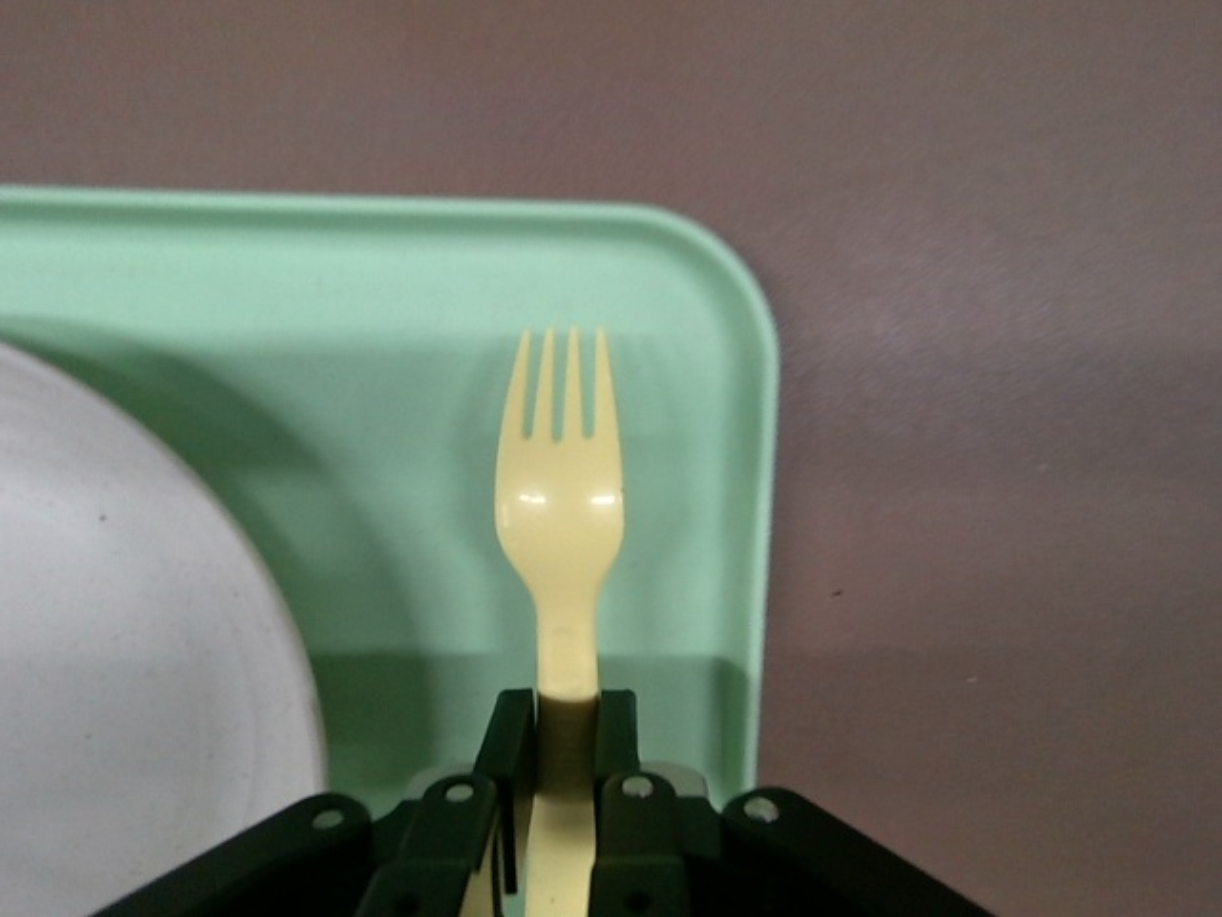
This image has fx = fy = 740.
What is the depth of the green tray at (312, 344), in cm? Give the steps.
True size: about 14.4 cm
Edges: (373, 806), (391, 199)
Apparent size = sqrt((391 - 373)^2 + (806 - 199)^2) = 607 px
Distance from the camera = focal length * true size / apparent size = 740 * 14.4 / 607 = 17.6 cm
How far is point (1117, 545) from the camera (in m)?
0.178
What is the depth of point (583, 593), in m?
0.150
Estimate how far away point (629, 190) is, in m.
0.168
